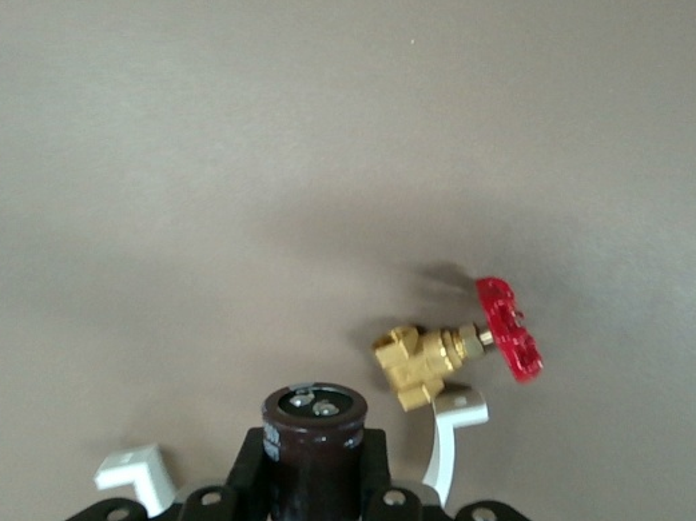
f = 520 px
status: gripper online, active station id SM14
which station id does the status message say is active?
the active station id is SM14.
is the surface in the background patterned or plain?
it's a plain greyish-beige surface with no real pattern, just some soft shadows.
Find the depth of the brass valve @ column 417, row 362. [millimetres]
244
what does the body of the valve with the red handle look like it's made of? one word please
brass
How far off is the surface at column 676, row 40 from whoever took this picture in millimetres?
248
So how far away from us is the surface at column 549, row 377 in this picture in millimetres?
269
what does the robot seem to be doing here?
it seems to be handling a dark cylindrical part at the gripper, with a valve lying nearby.
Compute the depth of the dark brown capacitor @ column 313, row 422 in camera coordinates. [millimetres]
136
